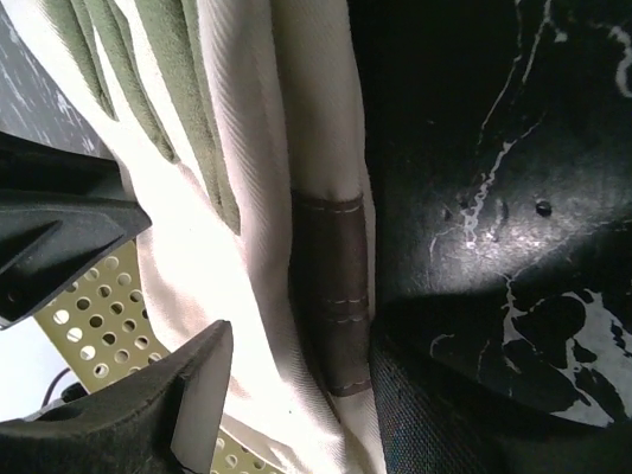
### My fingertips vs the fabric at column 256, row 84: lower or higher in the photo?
lower

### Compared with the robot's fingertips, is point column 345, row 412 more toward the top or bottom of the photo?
bottom

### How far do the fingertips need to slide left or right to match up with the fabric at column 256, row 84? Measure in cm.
0.6 to the left

